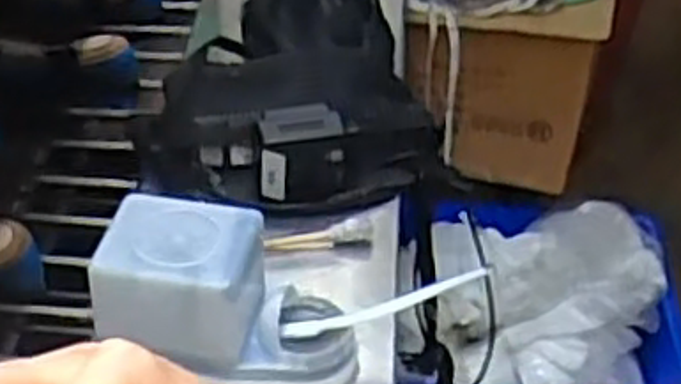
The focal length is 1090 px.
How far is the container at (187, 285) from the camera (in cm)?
81.0
